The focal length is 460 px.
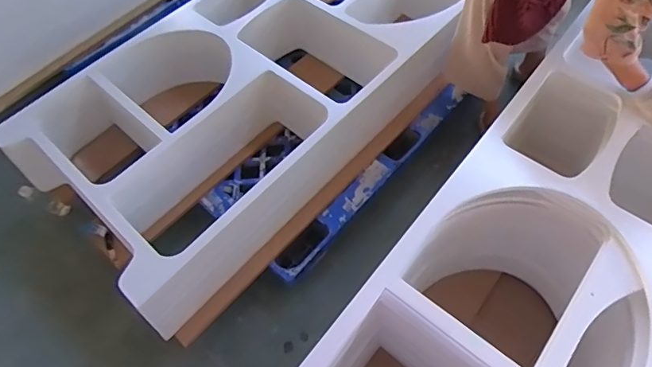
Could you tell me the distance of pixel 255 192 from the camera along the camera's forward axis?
3.970ft

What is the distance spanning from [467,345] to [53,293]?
4.056 feet

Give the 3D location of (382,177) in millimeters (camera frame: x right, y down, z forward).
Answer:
(184, -25, 1488)

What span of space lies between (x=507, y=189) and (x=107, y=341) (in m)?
1.21

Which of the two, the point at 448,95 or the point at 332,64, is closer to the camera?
the point at 448,95

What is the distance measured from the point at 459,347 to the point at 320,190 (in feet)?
2.23

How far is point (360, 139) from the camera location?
4.898ft

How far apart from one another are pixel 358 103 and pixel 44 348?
112.5cm

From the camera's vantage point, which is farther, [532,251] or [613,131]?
[532,251]

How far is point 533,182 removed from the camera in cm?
96.2

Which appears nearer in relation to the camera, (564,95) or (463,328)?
(463,328)

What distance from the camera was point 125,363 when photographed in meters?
1.41

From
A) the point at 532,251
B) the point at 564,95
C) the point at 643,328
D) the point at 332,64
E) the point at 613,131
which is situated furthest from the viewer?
the point at 332,64

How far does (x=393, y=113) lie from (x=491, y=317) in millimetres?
704

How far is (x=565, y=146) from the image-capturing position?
1315 mm

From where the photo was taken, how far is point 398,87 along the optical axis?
4.788ft

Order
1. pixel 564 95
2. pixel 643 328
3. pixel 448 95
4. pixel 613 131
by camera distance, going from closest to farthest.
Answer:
pixel 643 328 < pixel 613 131 < pixel 564 95 < pixel 448 95

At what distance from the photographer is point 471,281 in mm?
1272

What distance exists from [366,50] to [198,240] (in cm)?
105.2

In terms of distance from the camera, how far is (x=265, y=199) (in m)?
1.25

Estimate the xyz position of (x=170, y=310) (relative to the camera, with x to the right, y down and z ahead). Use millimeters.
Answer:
(-387, 316, 1228)

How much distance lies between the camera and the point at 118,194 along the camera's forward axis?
1333mm

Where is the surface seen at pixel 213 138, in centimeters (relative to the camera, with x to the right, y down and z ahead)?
(-33.4, -14.1, 141.8)
